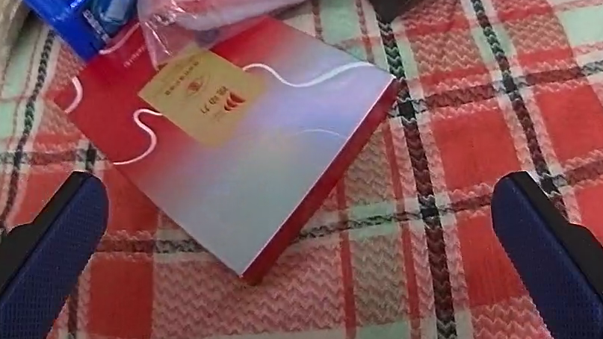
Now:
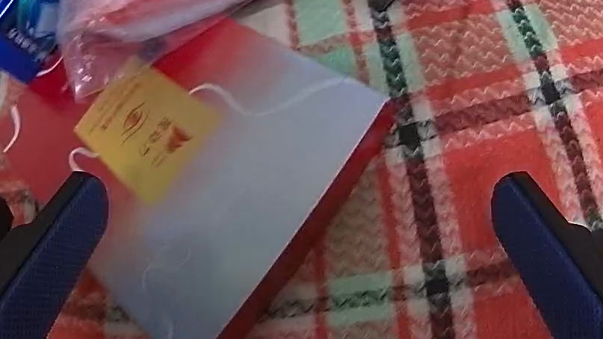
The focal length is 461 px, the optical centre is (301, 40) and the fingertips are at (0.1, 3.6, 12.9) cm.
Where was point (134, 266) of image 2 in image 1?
[193, 198]
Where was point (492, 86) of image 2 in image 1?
[466, 78]
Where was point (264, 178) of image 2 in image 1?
[301, 132]
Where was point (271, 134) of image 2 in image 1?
[308, 101]
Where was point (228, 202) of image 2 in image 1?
[275, 146]
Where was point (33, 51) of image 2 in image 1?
[100, 32]
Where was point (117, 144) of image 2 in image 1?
[180, 105]
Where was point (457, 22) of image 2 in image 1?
[442, 33]
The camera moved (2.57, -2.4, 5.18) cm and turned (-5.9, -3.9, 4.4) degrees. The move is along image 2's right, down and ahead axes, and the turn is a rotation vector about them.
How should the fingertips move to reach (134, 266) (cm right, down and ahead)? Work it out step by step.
Match in image 1: (193, 198)
Lens distortion: too large to triangulate
Estimated depth ≈ 12.1 cm
Right of the camera ≈ -5.1 cm
Down from the camera ≈ 6.9 cm
From the fingertips = (right, down, depth) - fingertips = (-5.1, 6.9, 12.1) - (0.1, 3.6, 12.9) = (-5.2, 3.3, -0.8) cm
Is that point where the fingertips would close? no
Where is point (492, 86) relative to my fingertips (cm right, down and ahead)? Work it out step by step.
Match in image 1: (466, 78)
Lens distortion: significant, but it mostly cancels in the depth
With the camera's turn undone = (466, 78) rotated by (5.9, 3.9, -4.4) degrees = (503, 17)
Disparity in y = 17 - 86 = -69 px
Pixels from centre = 17 - 40 = -23 px
Depth = (focal length · move down - pixels from centre · move ahead) / disparity = (461 · (-2.4) - (-23) · 5.18) / (-69) = (-1106.4 - (-119.14)) / (-69) = -987.26 / (-69) = 14.3 cm
Right of the camera ≈ 6.3 cm
Down from the camera ≈ 1.6 cm
From the fingertips = (right, down, depth) - fingertips = (6.3, 1.6, 14.3) - (0.1, 3.6, 12.9) = (6.2, -2.0, 1.4) cm
Is that point where the fingertips would close? no
